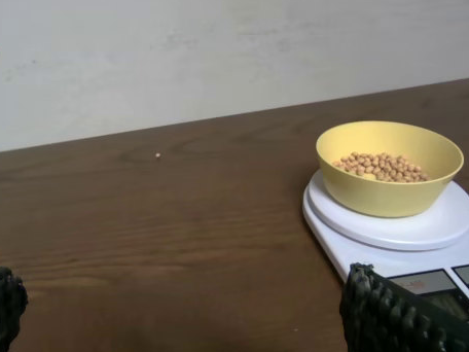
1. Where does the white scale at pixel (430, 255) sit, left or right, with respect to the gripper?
right
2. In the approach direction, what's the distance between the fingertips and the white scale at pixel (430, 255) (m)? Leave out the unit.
0.143
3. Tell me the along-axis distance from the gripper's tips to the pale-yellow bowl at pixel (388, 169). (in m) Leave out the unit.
0.231
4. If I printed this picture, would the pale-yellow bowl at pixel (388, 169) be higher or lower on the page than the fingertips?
Higher.
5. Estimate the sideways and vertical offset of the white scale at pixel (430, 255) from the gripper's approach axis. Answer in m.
0.201 right, 0.109 down
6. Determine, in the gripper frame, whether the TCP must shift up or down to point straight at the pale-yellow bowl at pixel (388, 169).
down
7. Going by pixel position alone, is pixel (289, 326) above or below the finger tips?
Below.
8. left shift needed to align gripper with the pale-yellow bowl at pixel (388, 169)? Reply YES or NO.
NO.
